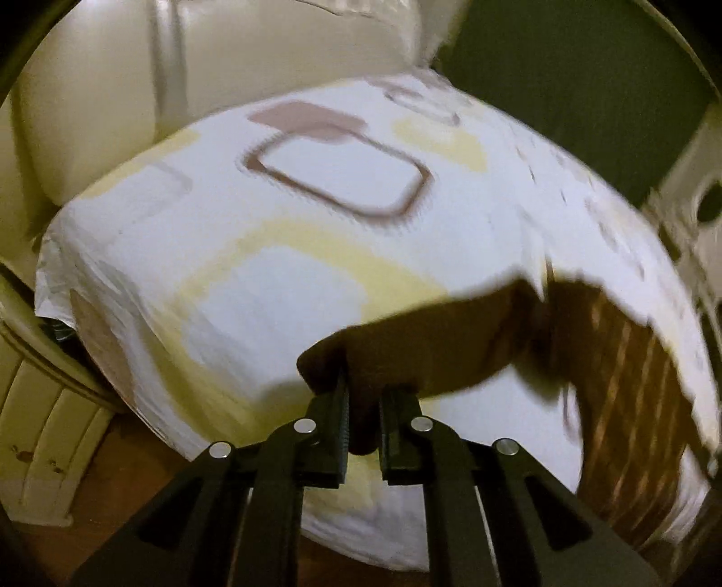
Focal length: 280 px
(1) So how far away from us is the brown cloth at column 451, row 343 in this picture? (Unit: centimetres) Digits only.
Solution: 18.5
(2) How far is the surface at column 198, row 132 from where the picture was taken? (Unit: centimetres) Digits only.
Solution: 32.1
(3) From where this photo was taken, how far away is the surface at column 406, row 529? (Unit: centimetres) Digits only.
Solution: 12.8
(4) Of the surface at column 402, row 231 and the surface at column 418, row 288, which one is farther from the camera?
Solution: surface at column 402, row 231
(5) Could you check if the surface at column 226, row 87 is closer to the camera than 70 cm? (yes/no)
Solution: Yes
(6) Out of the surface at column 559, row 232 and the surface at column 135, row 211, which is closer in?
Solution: surface at column 135, row 211
